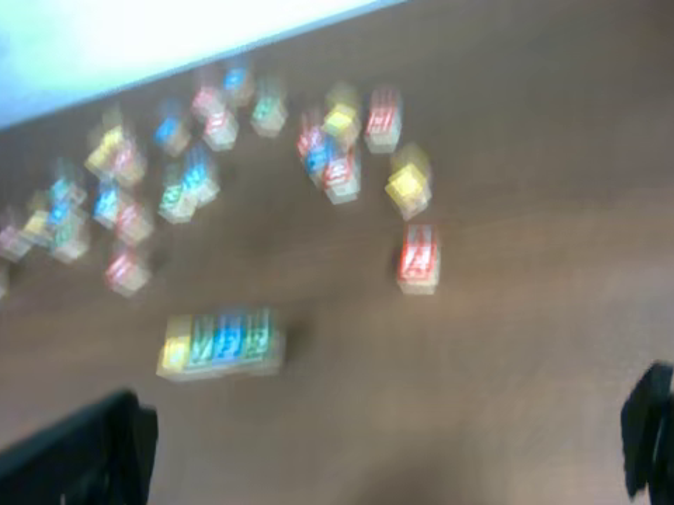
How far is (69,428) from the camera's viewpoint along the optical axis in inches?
2.91

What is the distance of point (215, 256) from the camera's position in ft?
1.77

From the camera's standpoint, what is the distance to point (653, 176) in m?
0.40

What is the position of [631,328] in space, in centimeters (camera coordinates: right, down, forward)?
(23.7, 6.2, 35.1)

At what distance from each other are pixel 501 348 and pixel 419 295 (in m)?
0.09

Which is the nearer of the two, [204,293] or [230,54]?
[204,293]

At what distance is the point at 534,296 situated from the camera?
0.39 m

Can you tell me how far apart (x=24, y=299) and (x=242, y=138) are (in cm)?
35.5

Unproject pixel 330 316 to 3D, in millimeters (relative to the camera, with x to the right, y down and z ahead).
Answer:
(-5, 63, 452)

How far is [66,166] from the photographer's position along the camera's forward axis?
2.427ft

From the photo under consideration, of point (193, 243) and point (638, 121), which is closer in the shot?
point (638, 121)

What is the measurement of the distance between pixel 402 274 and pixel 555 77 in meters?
0.29

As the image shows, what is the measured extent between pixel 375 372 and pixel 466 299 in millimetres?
106

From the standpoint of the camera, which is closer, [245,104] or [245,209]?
[245,209]

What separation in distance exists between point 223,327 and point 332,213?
0.549 feet

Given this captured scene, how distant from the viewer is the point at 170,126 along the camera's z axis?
687 millimetres

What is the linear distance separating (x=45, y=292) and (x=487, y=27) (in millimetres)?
667

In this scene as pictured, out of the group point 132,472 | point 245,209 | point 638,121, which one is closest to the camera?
point 132,472

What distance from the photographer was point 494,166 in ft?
1.54

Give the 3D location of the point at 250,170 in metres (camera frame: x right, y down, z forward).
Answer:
(-0.109, -0.105, 0.592)

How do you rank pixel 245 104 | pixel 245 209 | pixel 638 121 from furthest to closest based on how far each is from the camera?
pixel 245 104 > pixel 245 209 > pixel 638 121

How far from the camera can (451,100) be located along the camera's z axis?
0.53 m

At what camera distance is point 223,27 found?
719mm
